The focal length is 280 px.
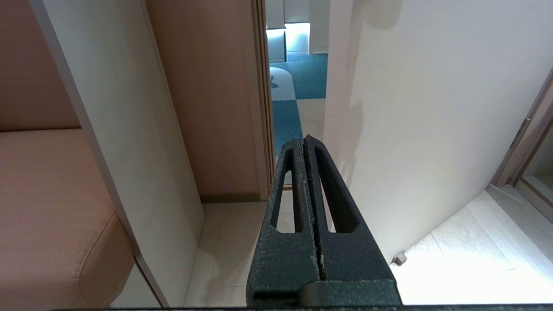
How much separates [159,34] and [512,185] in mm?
1401

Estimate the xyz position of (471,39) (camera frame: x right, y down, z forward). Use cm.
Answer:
(37.9, -23.7, 54.2)

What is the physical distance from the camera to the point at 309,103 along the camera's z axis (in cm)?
202.6

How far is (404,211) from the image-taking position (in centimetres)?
77.5

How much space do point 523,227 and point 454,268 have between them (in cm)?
33.6

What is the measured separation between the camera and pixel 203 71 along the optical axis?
880 millimetres

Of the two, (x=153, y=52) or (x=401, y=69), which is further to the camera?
(x=153, y=52)

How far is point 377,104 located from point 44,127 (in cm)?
101.2

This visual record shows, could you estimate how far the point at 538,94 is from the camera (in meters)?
0.914

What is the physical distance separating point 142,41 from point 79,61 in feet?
0.849

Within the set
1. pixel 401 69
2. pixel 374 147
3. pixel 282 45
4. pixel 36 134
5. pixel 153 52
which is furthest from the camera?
pixel 282 45

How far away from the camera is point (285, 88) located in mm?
2215

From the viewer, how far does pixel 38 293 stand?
1.623ft

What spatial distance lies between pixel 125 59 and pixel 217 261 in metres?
0.682

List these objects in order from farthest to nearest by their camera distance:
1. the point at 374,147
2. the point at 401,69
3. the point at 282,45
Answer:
1. the point at 282,45
2. the point at 374,147
3. the point at 401,69

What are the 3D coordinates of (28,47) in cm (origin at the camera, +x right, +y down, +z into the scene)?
(-66.8, -30.5, 74.8)

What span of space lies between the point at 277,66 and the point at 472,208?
194.1cm

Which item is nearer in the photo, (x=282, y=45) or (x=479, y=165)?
(x=479, y=165)

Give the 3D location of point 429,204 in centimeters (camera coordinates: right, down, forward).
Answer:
(47.0, 13.6, 86.2)

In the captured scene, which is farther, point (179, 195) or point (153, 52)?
point (179, 195)

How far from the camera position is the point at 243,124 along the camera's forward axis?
3.281 feet

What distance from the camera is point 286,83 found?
227.4 cm

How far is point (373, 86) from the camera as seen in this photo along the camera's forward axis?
1.492 ft
